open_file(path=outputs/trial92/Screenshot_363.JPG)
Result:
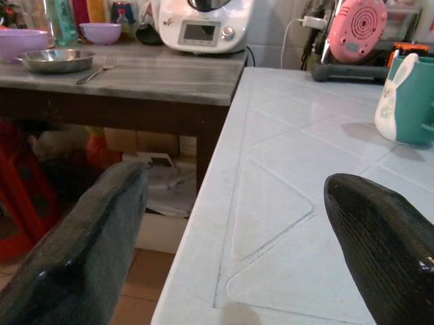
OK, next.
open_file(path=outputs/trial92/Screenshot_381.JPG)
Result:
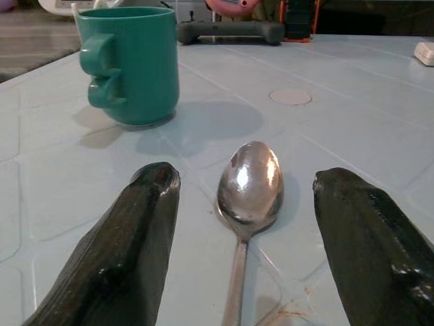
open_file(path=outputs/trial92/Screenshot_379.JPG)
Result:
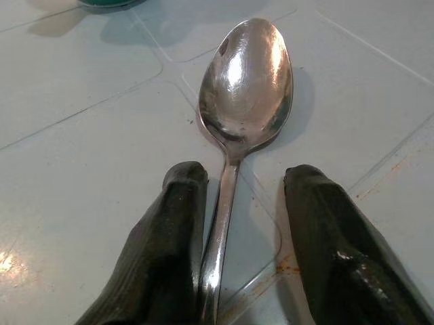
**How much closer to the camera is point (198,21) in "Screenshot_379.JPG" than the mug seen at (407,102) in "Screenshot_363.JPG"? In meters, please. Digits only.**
0.130

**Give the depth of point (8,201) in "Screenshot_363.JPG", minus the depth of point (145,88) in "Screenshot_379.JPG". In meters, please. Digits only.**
0.726

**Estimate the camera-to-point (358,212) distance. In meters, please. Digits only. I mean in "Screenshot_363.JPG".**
0.079

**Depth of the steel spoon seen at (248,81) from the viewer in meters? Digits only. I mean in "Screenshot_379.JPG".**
0.123

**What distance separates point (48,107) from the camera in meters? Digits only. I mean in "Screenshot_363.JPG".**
0.545

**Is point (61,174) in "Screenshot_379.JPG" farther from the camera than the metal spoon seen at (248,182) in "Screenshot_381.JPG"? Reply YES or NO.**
NO

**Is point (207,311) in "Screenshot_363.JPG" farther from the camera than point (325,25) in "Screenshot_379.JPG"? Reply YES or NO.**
NO

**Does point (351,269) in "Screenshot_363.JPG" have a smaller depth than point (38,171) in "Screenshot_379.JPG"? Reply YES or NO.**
YES

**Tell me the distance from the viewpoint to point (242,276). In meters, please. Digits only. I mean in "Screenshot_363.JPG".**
0.158

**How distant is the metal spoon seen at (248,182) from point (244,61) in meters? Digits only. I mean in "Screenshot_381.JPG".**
0.321

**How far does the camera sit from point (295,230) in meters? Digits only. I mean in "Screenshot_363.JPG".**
0.194

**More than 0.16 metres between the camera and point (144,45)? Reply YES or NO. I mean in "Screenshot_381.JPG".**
YES

